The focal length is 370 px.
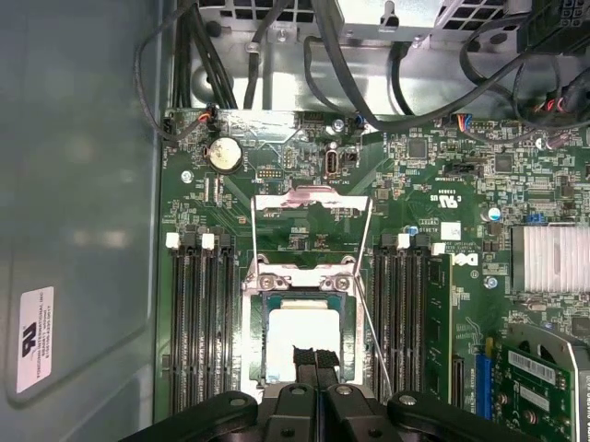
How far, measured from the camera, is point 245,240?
23.1cm

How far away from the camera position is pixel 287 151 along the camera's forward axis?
235mm

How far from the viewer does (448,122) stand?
9.32 inches

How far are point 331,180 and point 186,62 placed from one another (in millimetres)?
129

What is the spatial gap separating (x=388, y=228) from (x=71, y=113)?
0.181 metres

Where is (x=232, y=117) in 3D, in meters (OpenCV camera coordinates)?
(-0.039, -0.070, 0.235)

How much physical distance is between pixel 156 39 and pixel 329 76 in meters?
0.113

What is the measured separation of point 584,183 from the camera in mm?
243

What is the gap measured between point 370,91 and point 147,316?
0.207 metres

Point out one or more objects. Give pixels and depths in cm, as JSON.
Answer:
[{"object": "cpu", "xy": [297, 333], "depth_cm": 22.1}, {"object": "coin battery", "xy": [223, 155], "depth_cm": 22.7}]

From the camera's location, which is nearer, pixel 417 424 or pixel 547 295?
pixel 417 424

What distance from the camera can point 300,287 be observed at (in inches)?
8.99

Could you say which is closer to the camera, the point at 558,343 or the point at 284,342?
the point at 558,343

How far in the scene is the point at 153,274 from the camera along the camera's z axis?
0.730ft

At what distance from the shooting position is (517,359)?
200 millimetres

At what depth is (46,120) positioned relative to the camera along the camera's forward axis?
0.377 feet

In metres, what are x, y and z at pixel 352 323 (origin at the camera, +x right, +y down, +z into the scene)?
(0.037, 0.061, 0.230)

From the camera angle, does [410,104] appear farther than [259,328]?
Yes
